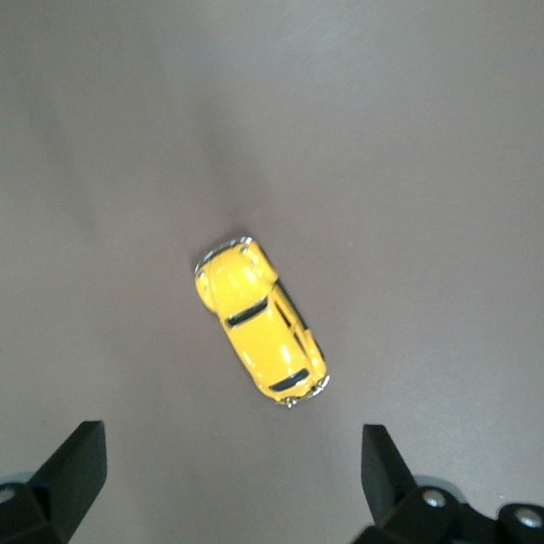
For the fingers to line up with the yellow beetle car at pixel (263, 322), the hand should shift 10 millimetres right.
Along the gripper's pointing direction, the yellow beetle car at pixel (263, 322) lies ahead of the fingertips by 87 millimetres.
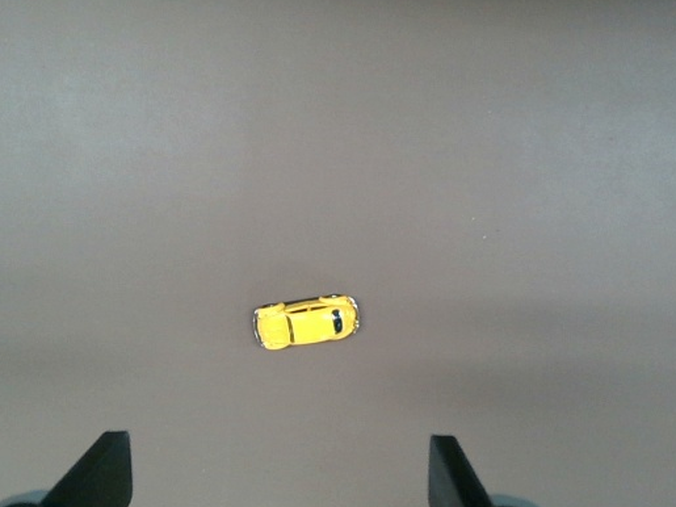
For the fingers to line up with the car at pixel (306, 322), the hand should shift 2 millimetres right.
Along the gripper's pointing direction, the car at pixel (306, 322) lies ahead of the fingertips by 352 millimetres.
